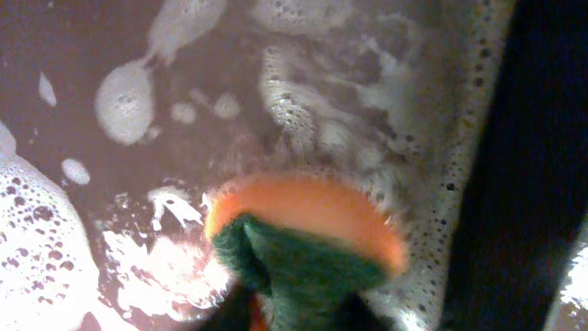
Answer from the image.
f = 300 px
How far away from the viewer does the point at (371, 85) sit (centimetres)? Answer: 8.2
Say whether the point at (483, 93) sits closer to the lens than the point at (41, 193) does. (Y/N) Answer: Y
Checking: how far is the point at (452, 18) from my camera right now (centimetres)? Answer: 7.4
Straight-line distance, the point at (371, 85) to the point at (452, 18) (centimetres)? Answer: 2.5
